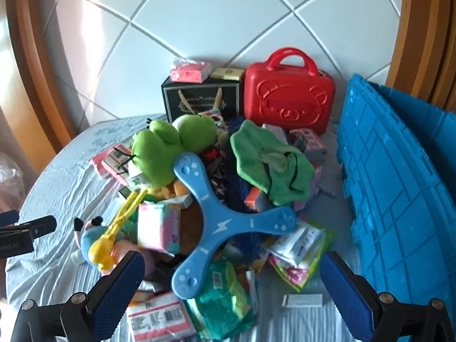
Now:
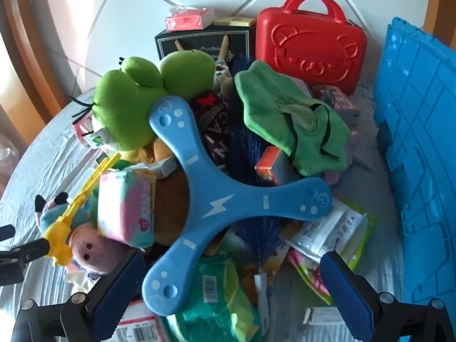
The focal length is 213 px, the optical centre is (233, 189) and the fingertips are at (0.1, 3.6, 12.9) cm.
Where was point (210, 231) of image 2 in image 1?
[217, 242]
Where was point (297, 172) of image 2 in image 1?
[272, 203]
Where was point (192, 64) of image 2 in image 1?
[200, 126]
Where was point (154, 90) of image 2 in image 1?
[174, 146]
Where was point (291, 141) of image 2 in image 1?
[268, 183]
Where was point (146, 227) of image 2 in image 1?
[176, 240]
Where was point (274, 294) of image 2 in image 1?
[260, 287]
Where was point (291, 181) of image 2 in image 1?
[267, 209]
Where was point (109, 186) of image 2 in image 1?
[148, 214]
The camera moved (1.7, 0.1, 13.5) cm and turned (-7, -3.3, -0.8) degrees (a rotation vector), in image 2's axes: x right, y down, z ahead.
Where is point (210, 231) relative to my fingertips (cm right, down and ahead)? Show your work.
Same point in image 1: (217, 242)
Lens distortion: small
Without the rotation = (217, 242) rotated by (7, 3.3, 0.8) degrees = (229, 215)
Disparity in x = 229 - 210 = 19 px
Pixels from centre = 229 - 233 = -4 px
Depth = (focal length * move right - pixels from centre * move ahead) / disparity = (213 * 1.7 - (-4) * 13.5) / 19 = (362.1 - (-54)) / 19 = 416.1 / 19 = 21.9 cm
Right of the camera = (x - centre x) * depth / focal length = (210 - 233) * 21.9 / 213 = -2.4 cm
Down from the camera = (y - centre y) * depth / focal length = (231 - 189) * 21.9 / 213 = 4.3 cm
From the fingertips = (right, down, depth) - fingertips = (-2.4, 4.3, 21.9) - (0.1, 3.6, 12.9) = (-2.5, 0.7, 9.0) cm
Between the fingers? no
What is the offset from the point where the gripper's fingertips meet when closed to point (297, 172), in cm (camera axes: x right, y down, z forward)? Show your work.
Same point in image 1: (272, 203)
Lens distortion: too large to triangulate
Depth ≈ 24.8 cm
Right of the camera ≈ 7.7 cm
Down from the camera ≈ -2.1 cm
From the fingertips = (right, down, depth) - fingertips = (7.7, -2.1, 24.8) - (0.1, 3.6, 12.9) = (7.6, -5.7, 11.9) cm
Between the fingers? no
